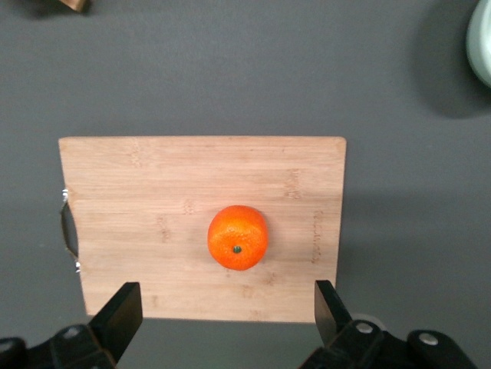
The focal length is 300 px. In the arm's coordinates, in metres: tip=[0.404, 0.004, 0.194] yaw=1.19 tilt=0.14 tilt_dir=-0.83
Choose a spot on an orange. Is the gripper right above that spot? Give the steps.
Orange: pixel (238, 231)
Where the gripper would land: (247, 214)
Offset right in the image ~ -0.008 m
Offset up in the image ~ -0.012 m
Image right, in the arm's axes = (cos(yaw), sin(yaw)) = (cos(1.19), sin(1.19)) = (0.372, 0.928)
Image up, in the arm's axes = (-sin(yaw), cos(yaw)) = (-0.928, 0.372)
Move = offset right * image right + offset up * image up = -0.008 * (0.372, 0.928) + (-0.012) * (-0.928, 0.372) = (0.008, -0.012) m
Target = tip + move = (0.404, 0.004) + (0.008, -0.012) = (0.412, -0.008) m
Distance to move = sqrt(0.008**2 + (-0.012)**2) = 0.014 m
Lined up (within 0.02 m)? 0.014 < 0.02, so yes
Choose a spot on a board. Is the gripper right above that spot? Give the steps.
Board: pixel (147, 195)
Where the gripper would land: (247, 214)
Offset right in the image ~ -0.122 m
Offset up in the image ~ 0.014 m
Image right, in the arm's axes = (cos(yaw), sin(yaw)) = (cos(1.19), sin(1.19)) = (0.372, 0.928)
Image up, in the arm's axes = (-sin(yaw), cos(yaw)) = (-0.928, 0.372)
Move = offset right * image right + offset up * image up = -0.122 * (0.372, 0.928) + 0.014 * (-0.928, 0.372) = (-0.058, -0.108) m
Target = tip + move = (0.404, 0.004) + (-0.058, -0.108) = (0.346, -0.104) m
Distance to move = sqrt((-0.058)**2 + (-0.108)**2) = 0.123 m
Lined up (within 0.02 m)? 0.123 >= 0.02, so no
